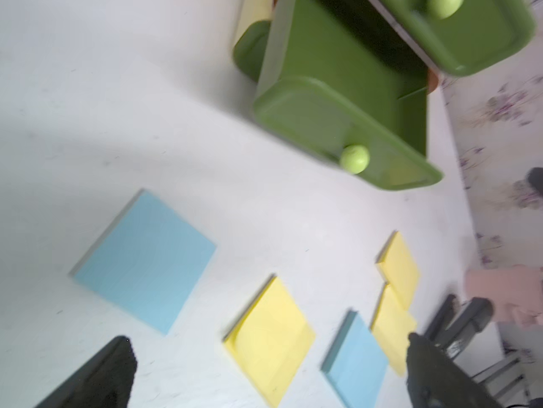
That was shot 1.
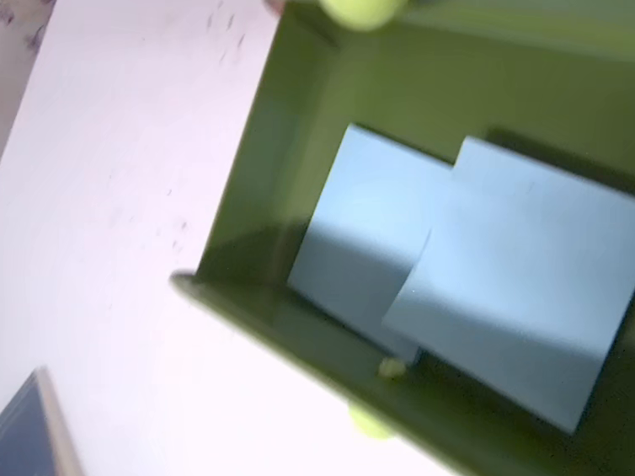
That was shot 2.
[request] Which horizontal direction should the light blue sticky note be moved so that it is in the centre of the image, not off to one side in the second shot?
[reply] left
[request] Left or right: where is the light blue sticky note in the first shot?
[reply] left
